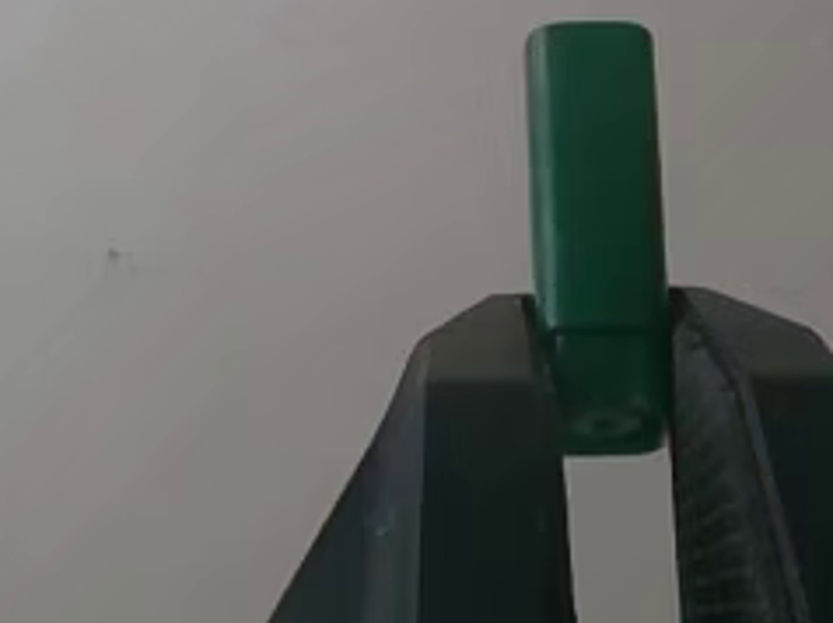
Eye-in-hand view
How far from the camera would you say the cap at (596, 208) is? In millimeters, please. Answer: 100 millimeters
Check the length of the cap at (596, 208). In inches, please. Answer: 1.3 inches
